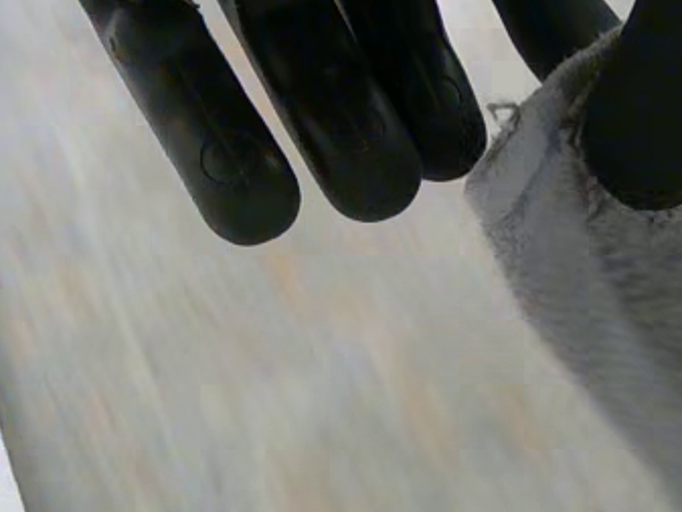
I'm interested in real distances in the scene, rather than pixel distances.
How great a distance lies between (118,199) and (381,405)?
0.26 metres

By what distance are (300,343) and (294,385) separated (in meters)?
0.03

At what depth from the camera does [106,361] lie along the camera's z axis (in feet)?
1.94

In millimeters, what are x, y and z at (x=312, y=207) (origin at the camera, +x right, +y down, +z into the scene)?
(-19, -36, 588)

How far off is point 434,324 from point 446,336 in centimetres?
1.2

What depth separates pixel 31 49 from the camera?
68.0 cm

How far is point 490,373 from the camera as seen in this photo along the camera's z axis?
1.732 ft

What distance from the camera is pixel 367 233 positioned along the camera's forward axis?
57.4 centimetres

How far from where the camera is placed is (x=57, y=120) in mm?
656

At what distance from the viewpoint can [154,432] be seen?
0.57m

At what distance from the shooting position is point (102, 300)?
607mm

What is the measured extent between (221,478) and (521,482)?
0.20 metres

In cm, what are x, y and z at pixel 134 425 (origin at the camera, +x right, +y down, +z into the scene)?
(-13.9, 11.6, 57.4)

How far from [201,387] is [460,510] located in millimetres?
196

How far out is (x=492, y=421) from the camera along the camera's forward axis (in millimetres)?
519

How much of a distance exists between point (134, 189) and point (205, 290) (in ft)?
0.33

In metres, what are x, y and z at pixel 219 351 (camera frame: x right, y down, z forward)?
(-0.082, 0.066, 0.574)

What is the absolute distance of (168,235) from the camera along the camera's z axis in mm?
608
